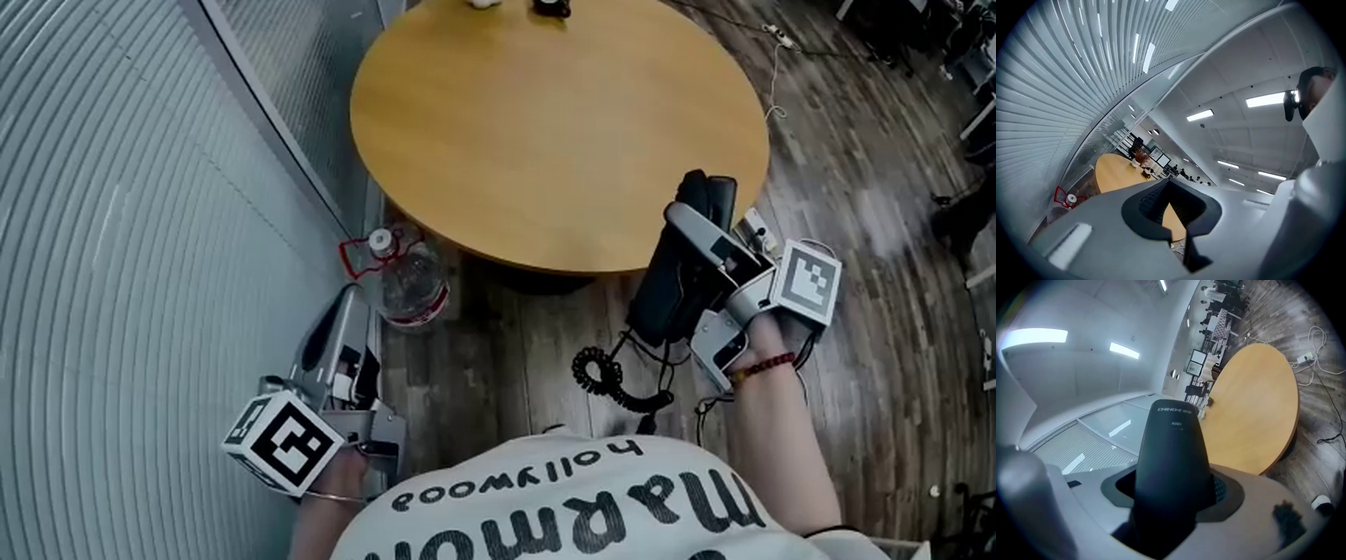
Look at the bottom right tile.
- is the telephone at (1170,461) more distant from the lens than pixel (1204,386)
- No
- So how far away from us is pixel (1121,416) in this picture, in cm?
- Estimated at 122.4 centimeters.
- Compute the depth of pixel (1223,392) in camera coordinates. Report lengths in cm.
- Roughly 57.0 centimeters from the viewpoint.
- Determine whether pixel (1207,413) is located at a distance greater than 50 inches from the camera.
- No
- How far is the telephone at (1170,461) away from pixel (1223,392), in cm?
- 69.3 centimeters or so.
